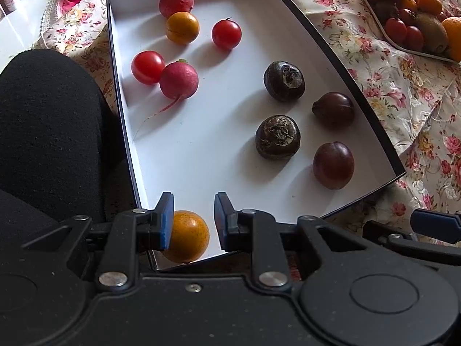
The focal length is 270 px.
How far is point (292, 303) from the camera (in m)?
0.05
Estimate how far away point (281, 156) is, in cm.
22.1
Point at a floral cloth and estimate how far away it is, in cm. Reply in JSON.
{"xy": [427, 104], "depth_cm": 23.6}
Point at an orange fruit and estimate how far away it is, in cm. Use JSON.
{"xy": [190, 234], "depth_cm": 17.9}
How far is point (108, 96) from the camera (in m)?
0.34
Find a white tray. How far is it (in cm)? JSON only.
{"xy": [196, 150], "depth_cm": 24.1}
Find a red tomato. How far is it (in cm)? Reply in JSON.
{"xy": [148, 64], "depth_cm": 25.7}
